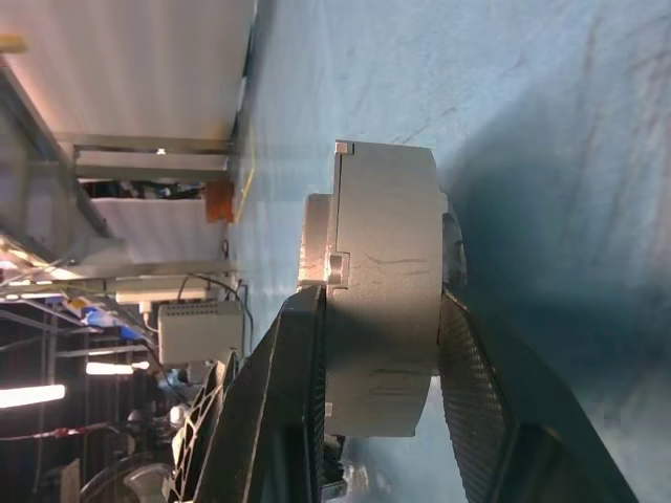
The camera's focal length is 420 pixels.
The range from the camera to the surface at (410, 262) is 8.9 centimeters.
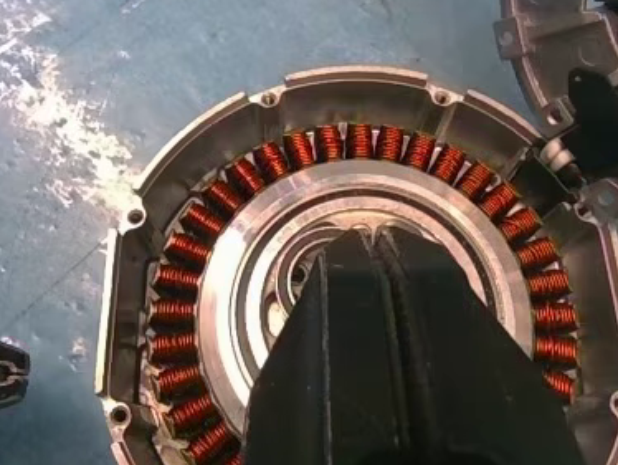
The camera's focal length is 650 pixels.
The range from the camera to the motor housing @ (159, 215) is 12.9 centimeters.
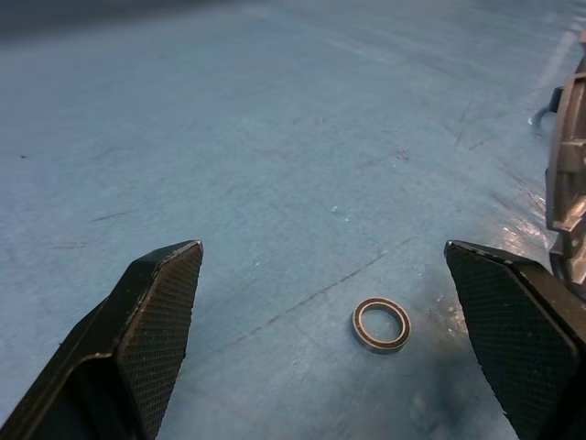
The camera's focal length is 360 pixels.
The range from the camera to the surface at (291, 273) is 14.0 centimeters.
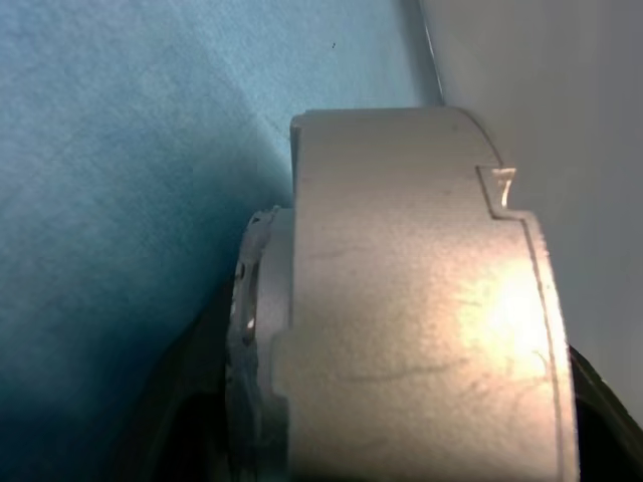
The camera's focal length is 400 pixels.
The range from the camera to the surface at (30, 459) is 6.2 centimeters.
